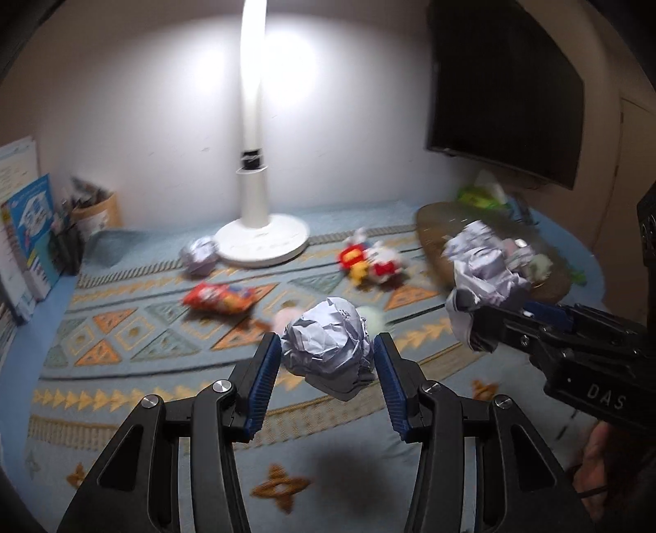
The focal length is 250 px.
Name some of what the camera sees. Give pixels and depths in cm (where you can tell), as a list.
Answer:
- lamp (261, 230): 40.2 cm
- snack packet (219, 297): 25.1 cm
- container (96, 213)
- paper ball (200, 254): 30.3 cm
- patterned cloth (123, 369): 18.9 cm

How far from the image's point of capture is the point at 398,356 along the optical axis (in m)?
0.095

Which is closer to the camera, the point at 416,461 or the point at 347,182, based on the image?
the point at 416,461

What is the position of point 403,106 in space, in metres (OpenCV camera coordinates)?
(0.163, -0.350, 0.424)

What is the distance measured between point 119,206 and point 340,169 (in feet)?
1.470

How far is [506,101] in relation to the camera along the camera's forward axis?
0.353 metres

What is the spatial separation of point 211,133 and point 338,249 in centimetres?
30.0

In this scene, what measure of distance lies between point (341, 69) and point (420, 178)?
0.313 m

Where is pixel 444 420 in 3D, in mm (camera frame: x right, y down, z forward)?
(35, 43, 59)

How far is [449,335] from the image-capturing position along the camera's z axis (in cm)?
25.2

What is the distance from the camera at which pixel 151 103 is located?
0.280 metres

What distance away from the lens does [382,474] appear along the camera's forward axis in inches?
5.49

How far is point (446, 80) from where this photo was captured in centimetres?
31.1

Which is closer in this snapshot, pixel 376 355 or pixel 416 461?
pixel 376 355

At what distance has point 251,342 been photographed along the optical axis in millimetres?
240

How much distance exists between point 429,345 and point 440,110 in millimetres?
396

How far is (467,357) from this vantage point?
0.226 m

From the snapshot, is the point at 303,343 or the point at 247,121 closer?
the point at 303,343
